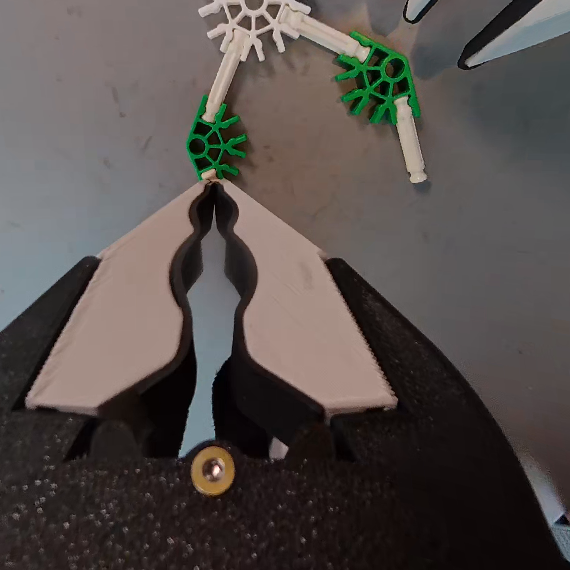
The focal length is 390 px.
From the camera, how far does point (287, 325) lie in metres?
0.082

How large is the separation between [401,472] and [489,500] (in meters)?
0.011

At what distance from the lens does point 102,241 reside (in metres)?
0.164

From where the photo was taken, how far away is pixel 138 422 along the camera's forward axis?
6.9 cm

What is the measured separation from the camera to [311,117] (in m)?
0.144

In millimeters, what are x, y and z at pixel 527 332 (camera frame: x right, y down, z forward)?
(106, 18, 202)

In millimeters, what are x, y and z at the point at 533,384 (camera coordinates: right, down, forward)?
(114, 43, 218)

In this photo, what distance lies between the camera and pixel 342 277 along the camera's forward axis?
3.75 inches

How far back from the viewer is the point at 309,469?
0.190 feet

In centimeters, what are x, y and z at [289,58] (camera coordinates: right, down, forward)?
(0.1, -8.3, 13.2)

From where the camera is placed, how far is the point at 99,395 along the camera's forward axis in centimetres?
6.4

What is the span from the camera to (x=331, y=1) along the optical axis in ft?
0.407

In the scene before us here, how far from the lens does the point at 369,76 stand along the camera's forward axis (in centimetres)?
13.6
